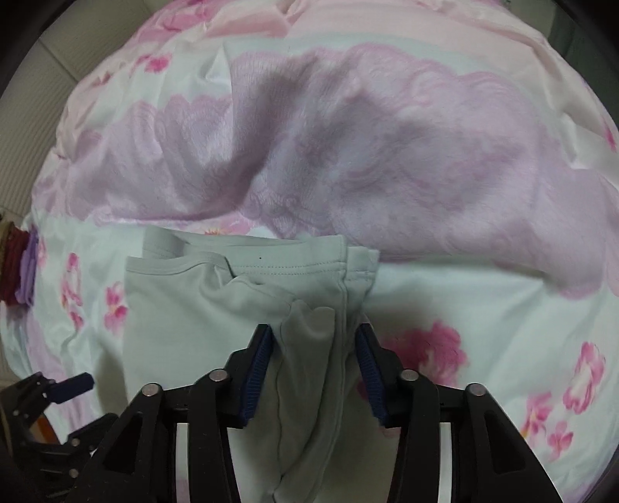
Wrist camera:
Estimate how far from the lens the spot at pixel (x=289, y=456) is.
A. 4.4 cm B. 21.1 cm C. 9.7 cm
C
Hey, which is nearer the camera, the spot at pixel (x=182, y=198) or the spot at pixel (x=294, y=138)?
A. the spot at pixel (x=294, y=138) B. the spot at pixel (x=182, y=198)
A
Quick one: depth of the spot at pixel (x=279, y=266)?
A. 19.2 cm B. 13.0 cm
B
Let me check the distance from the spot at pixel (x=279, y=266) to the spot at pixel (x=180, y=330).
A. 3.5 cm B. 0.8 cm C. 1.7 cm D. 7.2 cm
D
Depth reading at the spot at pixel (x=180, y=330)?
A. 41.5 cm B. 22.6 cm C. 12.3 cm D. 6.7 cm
C
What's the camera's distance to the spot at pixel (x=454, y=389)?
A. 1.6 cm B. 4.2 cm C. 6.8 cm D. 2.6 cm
C
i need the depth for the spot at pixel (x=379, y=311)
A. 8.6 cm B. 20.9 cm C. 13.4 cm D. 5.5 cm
C
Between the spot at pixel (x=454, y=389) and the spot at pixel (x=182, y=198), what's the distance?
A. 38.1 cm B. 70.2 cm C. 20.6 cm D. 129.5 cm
C
